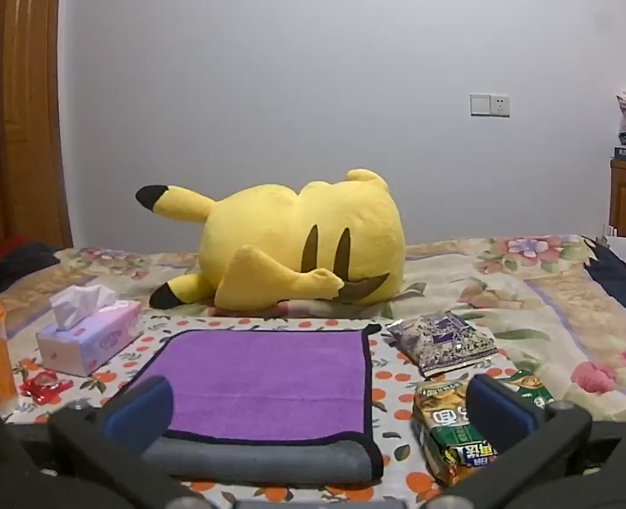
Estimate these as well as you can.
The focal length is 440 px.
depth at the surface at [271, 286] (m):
0.7
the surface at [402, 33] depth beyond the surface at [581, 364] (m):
1.1
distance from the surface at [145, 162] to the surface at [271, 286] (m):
1.5
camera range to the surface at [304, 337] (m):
0.6
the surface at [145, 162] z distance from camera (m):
1.9
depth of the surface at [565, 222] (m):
1.7
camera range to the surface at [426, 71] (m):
1.7
